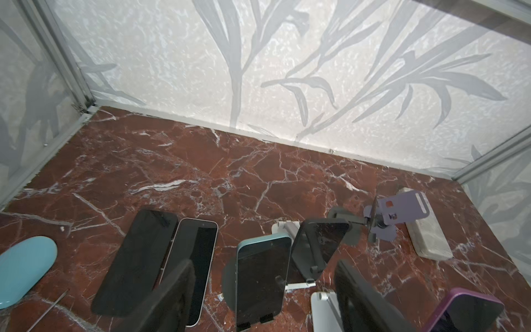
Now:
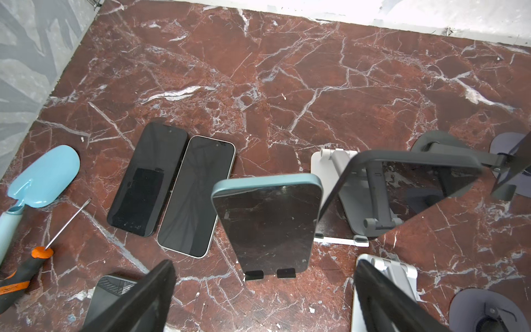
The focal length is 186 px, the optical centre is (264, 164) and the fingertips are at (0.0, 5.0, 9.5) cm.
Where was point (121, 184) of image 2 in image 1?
[110, 269]
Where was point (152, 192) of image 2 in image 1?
[144, 271]
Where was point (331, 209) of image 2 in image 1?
[289, 266]
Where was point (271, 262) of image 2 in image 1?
[257, 311]
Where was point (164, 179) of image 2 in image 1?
[156, 258]
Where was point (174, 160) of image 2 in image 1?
[166, 240]
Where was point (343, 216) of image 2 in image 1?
[296, 269]
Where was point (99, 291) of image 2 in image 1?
out of view
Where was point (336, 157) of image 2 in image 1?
[288, 226]
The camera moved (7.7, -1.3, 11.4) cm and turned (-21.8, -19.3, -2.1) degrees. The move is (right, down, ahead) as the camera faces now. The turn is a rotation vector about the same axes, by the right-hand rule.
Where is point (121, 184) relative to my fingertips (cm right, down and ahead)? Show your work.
Match in image 1: (110, 269)
Lens distortion: small
Corrected for the turn = (110, 269) rotated by (21.8, 19.3, 2.1) degrees = (204, 176)
Shift in x = 204 - 121 = 83 px
Pixels from centre = 204 - 264 = -60 px
Depth = (focal length * move right - pixels from centre * move ahead) / shift = (186 * 7.7 - (-60) * 11.4) / 83 = (1432.2 - (-684)) / 83 = 2116.2 / 83 = 25.5 cm
Right of the camera = (x - centre x) * depth / focal length = (121 - 264) * 25.5 / 186 = -19.6 cm
Down from the camera = (y - centre y) * depth / focal length = (184 - 164) * 25.5 / 186 = 2.7 cm
Offset = (right, down, depth) - fingertips = (-19.6, 2.7, 25.5) - (0.0, 5.0, 9.5) = (-19.6, -2.3, 16.0) cm
Is that point where the fingertips would close? no
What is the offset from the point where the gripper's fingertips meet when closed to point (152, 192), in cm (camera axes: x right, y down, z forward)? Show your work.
Match in image 1: (144, 271)
Lens distortion: small
Corrected for the turn = (144, 271) rotated by (21.8, 19.3, 2.1) degrees = (226, 180)
Shift in x = 226 - 152 = 74 px
Pixels from centre = 226 - 264 = -38 px
Depth = (focal length * move right - pixels from centre * move ahead) / shift = (186 * 7.7 - (-38) * 11.4) / 74 = (1432.2 - (-433.2)) / 74 = 1865.4 / 74 = 25.2 cm
Right of the camera ≈ -15.2 cm
Down from the camera ≈ 3.5 cm
Offset = (right, down, depth) - fingertips = (-15.2, 3.5, 25.2) - (0.0, 5.0, 9.5) = (-15.2, -1.5, 15.7) cm
Is that point where the fingertips would close? no
